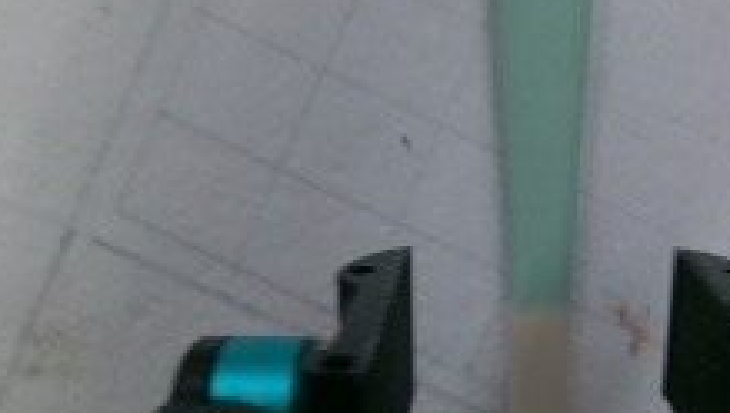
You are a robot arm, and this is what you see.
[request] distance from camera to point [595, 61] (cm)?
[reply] 13.0 cm
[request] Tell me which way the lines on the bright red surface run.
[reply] The surface is pale grey, not bright red; its lines run diagonally.
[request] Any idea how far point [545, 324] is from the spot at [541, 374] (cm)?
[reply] 0.9 cm
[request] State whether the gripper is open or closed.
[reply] The gripper is open, with a gap between its two black fingers.
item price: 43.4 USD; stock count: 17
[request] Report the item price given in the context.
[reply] 43.4 USD
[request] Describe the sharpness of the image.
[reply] Blurry and low-resolution.
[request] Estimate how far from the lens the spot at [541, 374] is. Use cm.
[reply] 12.8 cm
